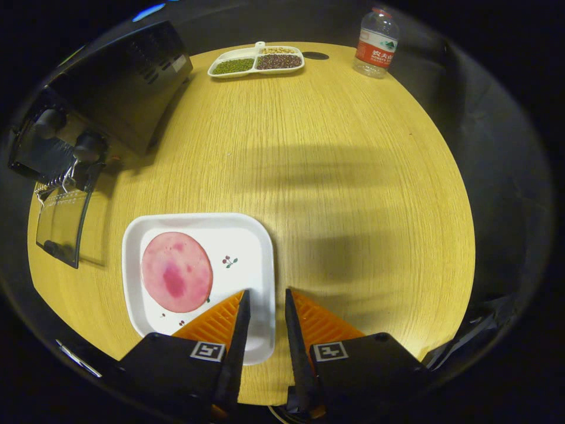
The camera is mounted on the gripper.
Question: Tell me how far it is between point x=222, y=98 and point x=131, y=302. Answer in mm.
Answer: 313 mm.

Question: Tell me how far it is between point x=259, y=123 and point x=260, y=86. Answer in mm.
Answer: 98 mm.

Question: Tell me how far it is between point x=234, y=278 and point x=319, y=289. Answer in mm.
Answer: 68 mm.

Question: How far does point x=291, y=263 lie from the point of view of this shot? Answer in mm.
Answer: 141 mm.

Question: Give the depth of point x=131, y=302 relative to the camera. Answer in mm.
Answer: 120 mm.

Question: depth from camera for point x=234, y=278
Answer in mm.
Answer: 141 mm.

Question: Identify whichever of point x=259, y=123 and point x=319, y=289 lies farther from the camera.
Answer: Point x=259, y=123.

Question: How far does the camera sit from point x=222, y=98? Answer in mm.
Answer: 212 mm.

